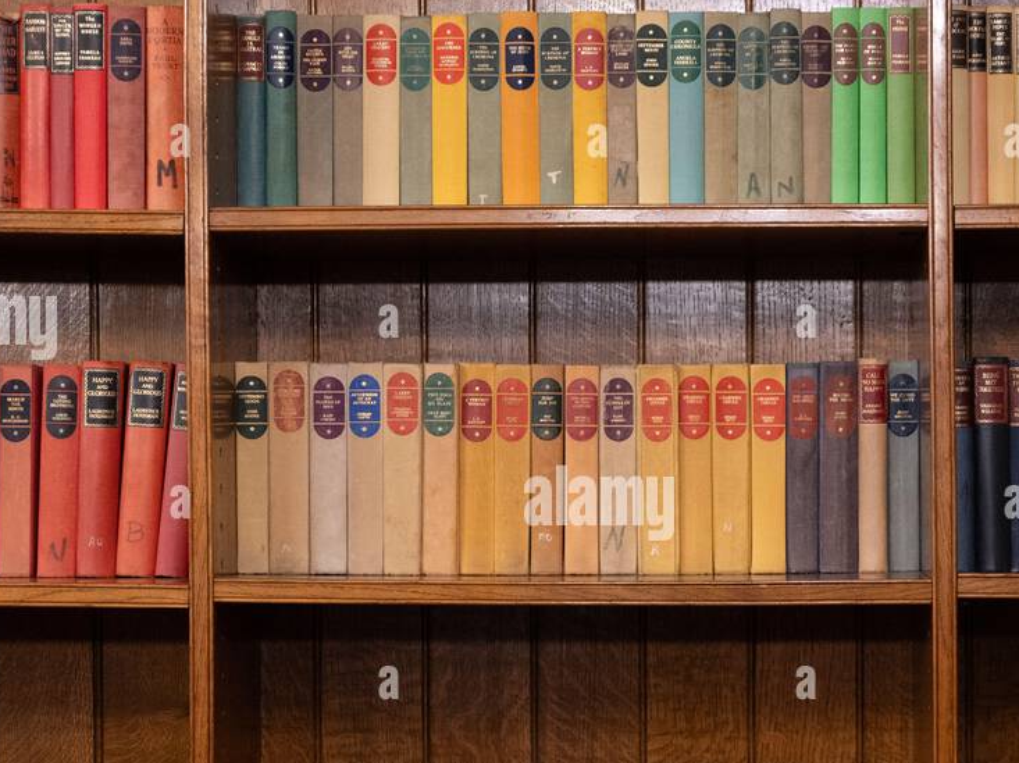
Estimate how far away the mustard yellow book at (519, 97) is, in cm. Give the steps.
Edge pixels: (518, 11), (521, 206)
True span ≈ 24.0 cm
Span in the image = √((521 - 518)² + (206 - 11)²) = 195 px
Focal length ≈ 1450 px
Depth = focal length × true span / span in the image = 1450 × 24.0 / 195 = 178.5 cm
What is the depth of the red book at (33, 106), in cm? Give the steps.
Edge pixels: (34, 5), (33, 209)
True span ≈ 25.1 cm
Span in the image = √((34 - 33)² + (209 - 5)²) = 204 px
Depth = focal length × true span / span in the image = 1450 × 25.1 / 204 = 178.4 cm
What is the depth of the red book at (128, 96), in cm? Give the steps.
Edge pixels: (126, 6), (126, 209)
True span ≈ 24.8 cm
Span in the image = 209 - 6 = 203 px
Depth = focal length × true span / span in the image = 1450 × 24.8 / 203 = 177.1 cm
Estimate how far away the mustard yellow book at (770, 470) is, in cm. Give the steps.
Edge pixels: (768, 365), (768, 576)
True span ≈ 26.2 cm
Span in the image = 576 - 365 = 211 px
Depth = focal length × true span / span in the image = 1450 × 26.2 / 211 = 180.0 cm
